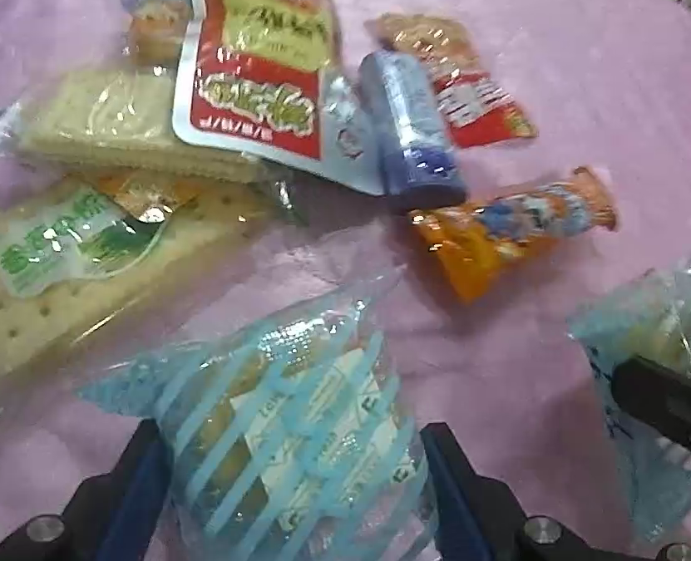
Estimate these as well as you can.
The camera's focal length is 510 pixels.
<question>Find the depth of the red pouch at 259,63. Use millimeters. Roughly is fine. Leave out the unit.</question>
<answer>165</answer>
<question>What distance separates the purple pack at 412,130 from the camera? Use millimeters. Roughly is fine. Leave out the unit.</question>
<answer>193</answer>
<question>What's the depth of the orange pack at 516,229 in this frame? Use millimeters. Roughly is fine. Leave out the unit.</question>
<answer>181</answer>
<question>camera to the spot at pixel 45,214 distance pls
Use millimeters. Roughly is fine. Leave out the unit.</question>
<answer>141</answer>
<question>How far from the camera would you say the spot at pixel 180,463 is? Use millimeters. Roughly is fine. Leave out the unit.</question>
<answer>90</answer>
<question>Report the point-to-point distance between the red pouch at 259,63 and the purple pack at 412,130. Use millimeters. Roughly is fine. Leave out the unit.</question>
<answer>65</answer>
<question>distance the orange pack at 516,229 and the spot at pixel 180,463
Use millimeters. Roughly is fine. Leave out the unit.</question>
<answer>142</answer>
